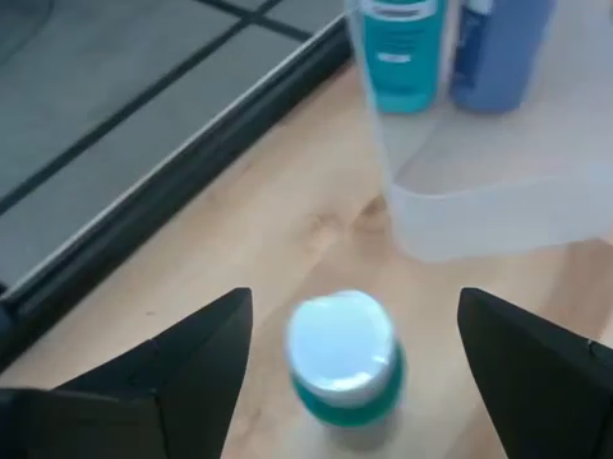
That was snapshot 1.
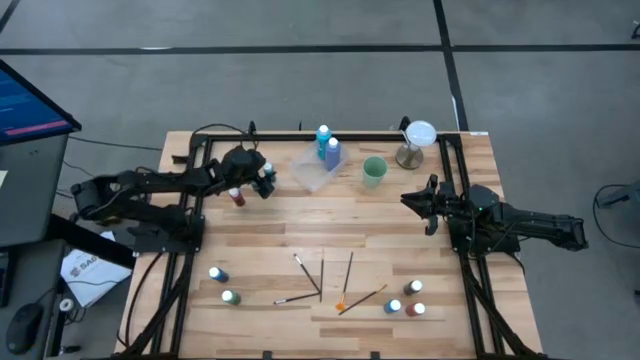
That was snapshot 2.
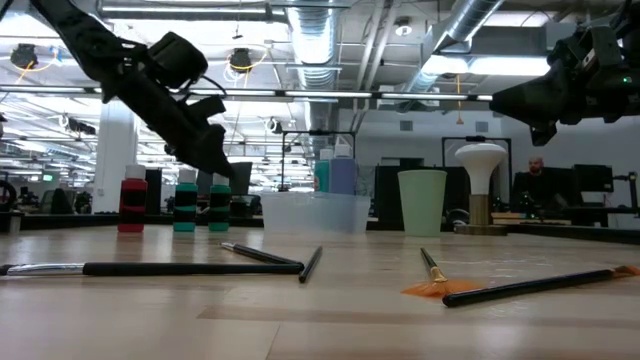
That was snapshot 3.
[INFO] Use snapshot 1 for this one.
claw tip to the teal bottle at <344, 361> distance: 0.028 meters.
